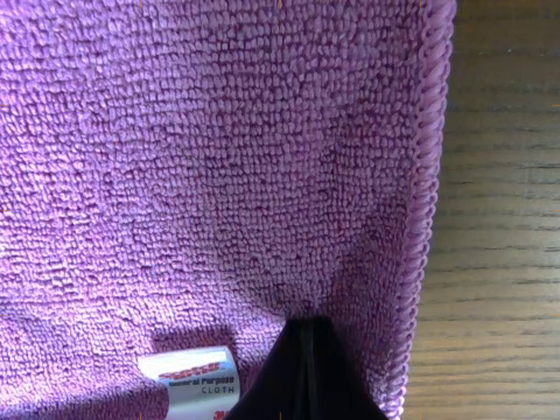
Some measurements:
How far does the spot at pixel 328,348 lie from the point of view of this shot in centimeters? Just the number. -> 7.8
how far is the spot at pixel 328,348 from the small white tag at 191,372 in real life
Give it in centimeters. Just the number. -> 3.9
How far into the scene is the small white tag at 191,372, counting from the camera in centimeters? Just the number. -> 9.6
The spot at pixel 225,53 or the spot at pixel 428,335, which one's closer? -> spot at pixel 225,53
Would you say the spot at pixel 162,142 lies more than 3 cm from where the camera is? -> yep
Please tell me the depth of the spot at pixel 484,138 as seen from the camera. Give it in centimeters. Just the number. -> 7.1
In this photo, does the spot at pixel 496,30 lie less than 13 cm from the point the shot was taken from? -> yep
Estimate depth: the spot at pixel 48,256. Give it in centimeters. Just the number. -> 8.2
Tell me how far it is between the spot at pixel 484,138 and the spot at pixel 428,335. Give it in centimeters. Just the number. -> 5.3
